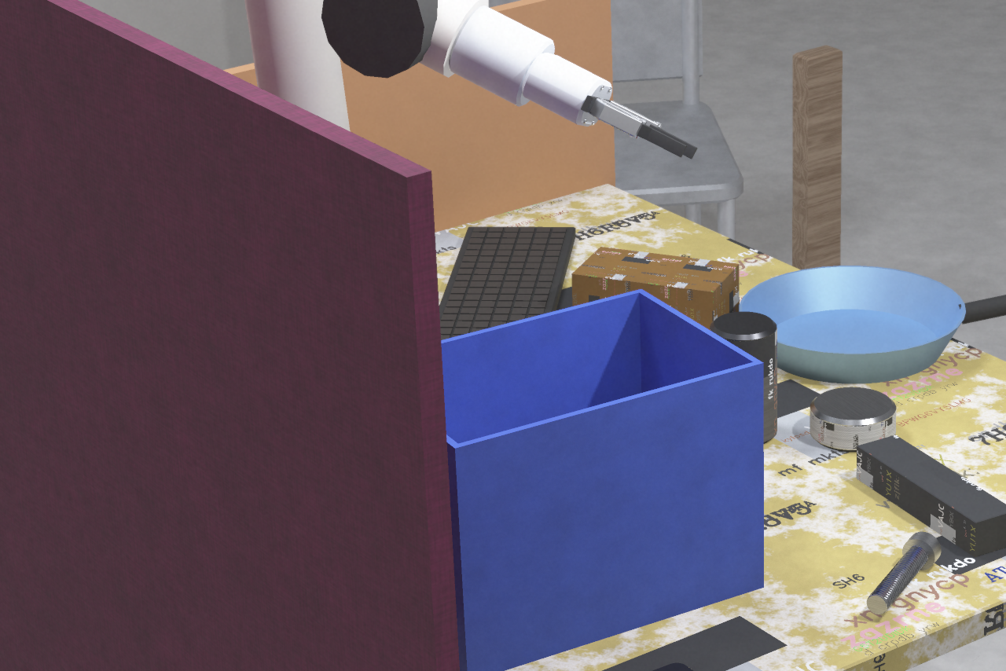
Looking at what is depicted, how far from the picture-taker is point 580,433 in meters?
2.18

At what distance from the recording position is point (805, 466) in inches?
100.68

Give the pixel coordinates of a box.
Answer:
(933, 494)

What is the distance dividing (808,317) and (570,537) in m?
0.75

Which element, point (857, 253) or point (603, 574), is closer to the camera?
point (603, 574)

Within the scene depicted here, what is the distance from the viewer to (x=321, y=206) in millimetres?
1897

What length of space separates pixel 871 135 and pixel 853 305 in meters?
2.69

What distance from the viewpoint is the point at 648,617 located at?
2.29 meters

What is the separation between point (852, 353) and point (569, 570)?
0.58 m

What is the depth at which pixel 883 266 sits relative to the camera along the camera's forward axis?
486.5 cm

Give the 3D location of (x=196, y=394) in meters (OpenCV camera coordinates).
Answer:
(-0.253, 0.049, 2.172)

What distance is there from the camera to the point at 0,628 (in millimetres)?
2758

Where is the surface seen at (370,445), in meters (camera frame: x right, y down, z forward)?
(-0.098, 0.081, 1.931)

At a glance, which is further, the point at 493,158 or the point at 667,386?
the point at 493,158

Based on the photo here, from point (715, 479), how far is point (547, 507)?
0.552 ft

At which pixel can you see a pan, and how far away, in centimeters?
(862, 321), 286.3 centimeters

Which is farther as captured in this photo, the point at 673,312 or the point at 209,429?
the point at 673,312

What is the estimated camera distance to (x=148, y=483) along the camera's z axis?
2311mm

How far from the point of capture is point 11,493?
2.62 metres
